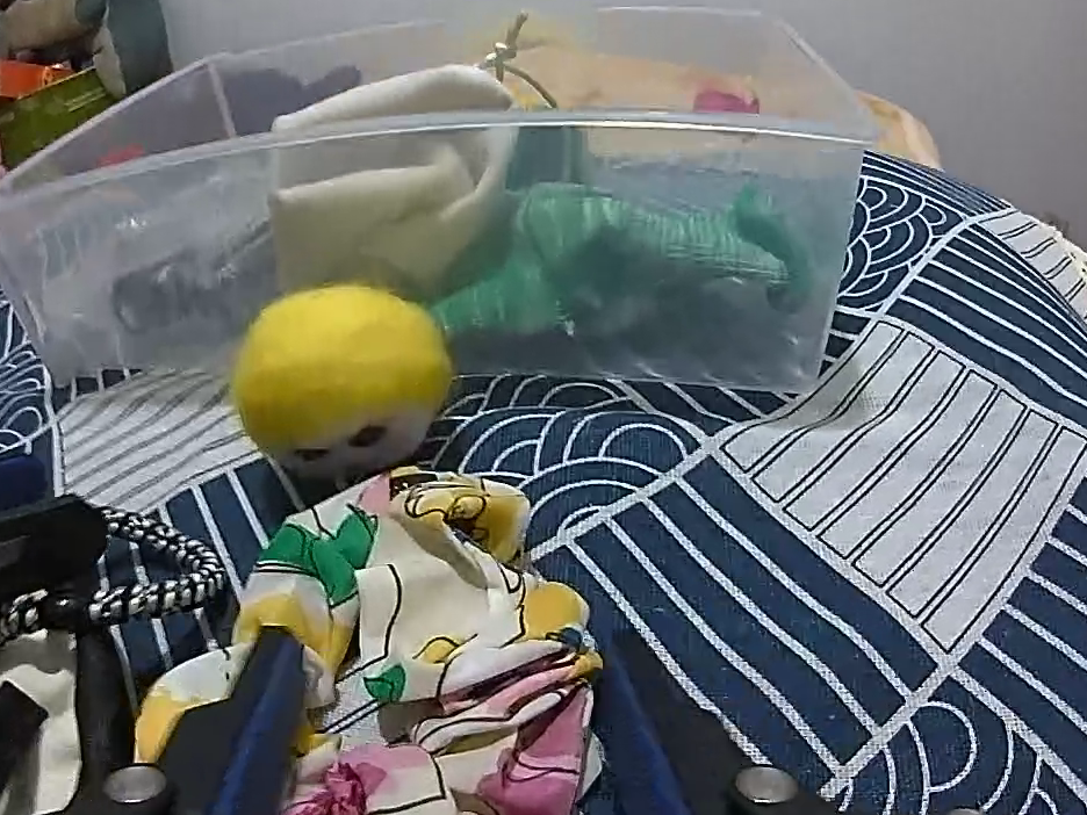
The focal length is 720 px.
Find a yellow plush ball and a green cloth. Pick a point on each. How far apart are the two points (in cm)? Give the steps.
Yellow plush ball: pixel (344, 372), depth ~ 14.0 cm
Green cloth: pixel (589, 261), depth ~ 15.5 cm
Difference in the image plane ~ 5.9 cm
Depth difference = 15.5 - 14.0 = 1.5 cm
Total distance = sqrt(difference in the image plane**2 + depth difference**2) = sqrt(5.9**2 + 1.5**2) = 6.1 cm
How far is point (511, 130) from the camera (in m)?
0.134
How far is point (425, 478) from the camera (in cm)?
13.6
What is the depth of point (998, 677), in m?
0.101
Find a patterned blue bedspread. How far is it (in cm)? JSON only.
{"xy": [943, 576], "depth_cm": 11.9}
